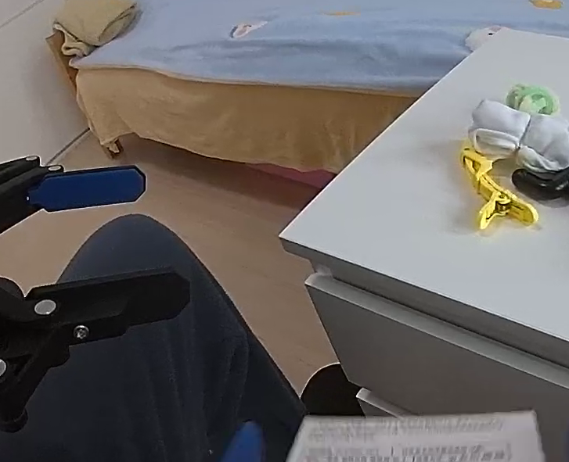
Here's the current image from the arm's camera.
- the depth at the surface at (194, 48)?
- approx. 1006 mm
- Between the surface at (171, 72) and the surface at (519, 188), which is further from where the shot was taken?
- the surface at (171, 72)
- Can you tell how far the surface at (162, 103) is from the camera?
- approx. 1166 mm
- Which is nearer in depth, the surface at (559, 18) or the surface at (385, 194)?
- the surface at (385, 194)
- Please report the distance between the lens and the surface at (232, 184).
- approx. 1308 mm
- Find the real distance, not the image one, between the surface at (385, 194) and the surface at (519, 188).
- approx. 89 mm
